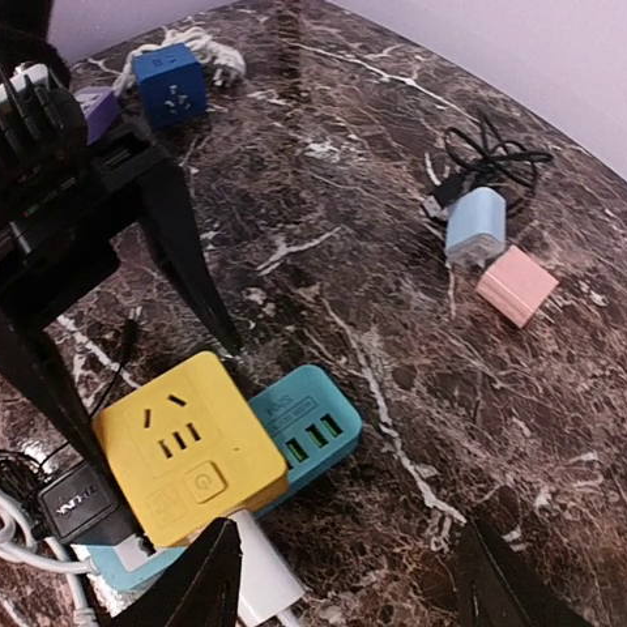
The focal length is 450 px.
Is the pink charger within 5 inches of the gripper fingertips along a straight line? Return a boolean.
False

Is the pink charger supposed to come closer to the camera or go farther from the camera to get to the white plug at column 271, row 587?
Closer.

Does the gripper lie to the right of the white plug in the frame? Return a boolean.
True

So if the teal power strip at column 311, row 421 were to go to where the pink charger at column 514, row 284 is, what's that move in the camera's left/right, up/down and forward/back?
Right by 5.0 inches, up by 2.9 inches, forward by 2.3 inches.

